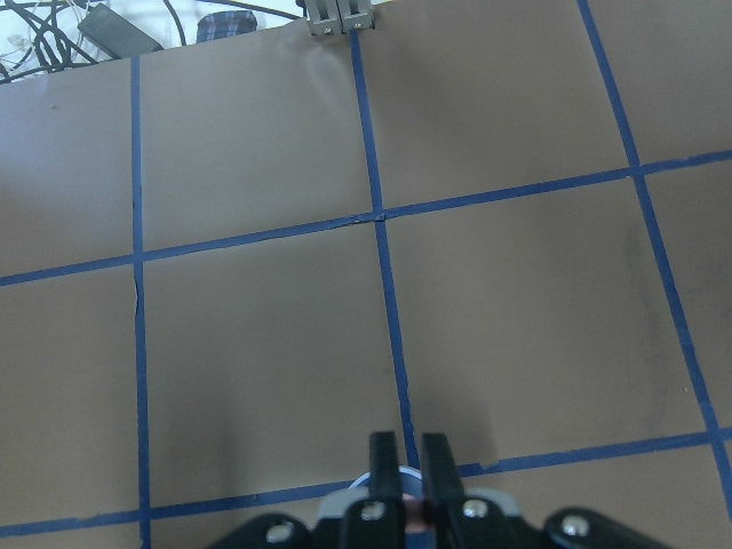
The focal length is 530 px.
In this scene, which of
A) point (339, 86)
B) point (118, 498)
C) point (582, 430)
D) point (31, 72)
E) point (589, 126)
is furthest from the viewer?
point (31, 72)

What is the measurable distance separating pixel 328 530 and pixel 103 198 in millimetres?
531

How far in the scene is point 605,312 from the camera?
0.466 meters

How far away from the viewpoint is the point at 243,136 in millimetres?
552

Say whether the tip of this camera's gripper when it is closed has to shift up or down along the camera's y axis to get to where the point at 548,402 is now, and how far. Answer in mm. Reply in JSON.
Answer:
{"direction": "down", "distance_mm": 51}

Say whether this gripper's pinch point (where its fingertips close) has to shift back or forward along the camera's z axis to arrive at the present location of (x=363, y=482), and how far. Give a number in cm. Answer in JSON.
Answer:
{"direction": "forward", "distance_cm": 27.8}

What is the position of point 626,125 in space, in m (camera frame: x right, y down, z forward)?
(0.246, -0.142, 0.506)

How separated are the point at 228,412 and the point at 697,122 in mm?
513

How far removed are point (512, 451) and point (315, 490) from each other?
172 millimetres

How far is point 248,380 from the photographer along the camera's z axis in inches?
19.21

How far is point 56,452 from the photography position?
493 mm

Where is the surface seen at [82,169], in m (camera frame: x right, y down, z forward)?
(-0.304, -0.111, 0.565)

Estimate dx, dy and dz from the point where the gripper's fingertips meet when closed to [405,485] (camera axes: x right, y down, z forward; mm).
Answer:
(17, 107, 255)

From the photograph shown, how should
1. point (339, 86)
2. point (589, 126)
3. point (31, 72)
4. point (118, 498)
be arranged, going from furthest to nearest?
point (31, 72)
point (339, 86)
point (589, 126)
point (118, 498)

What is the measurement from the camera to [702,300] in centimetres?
45.8

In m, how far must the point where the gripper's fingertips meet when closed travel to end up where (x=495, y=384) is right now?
0.319

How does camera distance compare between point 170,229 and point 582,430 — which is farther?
point 170,229

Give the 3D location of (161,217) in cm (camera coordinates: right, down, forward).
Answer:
(-20.9, -5.8, 54.0)

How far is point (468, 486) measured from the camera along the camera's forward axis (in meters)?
0.444

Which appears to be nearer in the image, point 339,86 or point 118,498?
point 118,498

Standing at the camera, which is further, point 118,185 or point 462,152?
point 118,185

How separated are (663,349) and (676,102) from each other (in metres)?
0.239

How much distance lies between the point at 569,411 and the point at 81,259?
48.6cm

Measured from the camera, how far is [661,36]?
525mm

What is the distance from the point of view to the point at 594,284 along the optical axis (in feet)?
1.551

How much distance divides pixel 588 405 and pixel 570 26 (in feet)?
1.228

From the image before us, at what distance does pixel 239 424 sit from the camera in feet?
1.572
